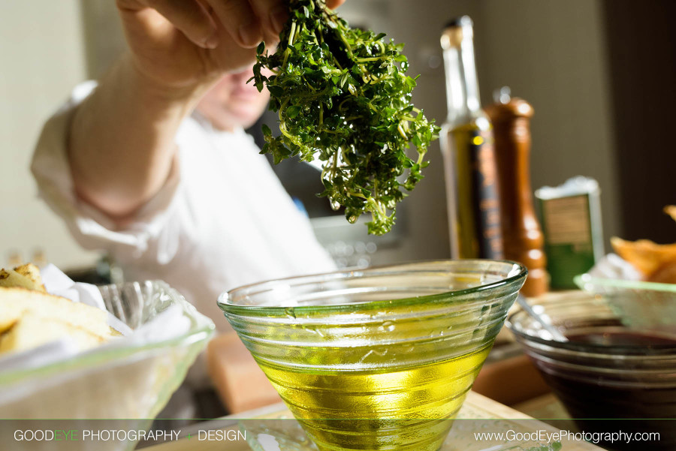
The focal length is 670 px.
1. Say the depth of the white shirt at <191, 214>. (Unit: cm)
98.6 cm.
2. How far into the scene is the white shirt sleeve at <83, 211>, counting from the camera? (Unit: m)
0.816 m.
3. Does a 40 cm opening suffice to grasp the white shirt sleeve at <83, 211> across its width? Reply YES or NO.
YES.
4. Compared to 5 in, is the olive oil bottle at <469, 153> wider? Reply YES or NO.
NO.
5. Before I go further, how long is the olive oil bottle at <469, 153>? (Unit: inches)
10.6 in.
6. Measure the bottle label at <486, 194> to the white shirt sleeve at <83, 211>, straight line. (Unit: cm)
48.0 cm.
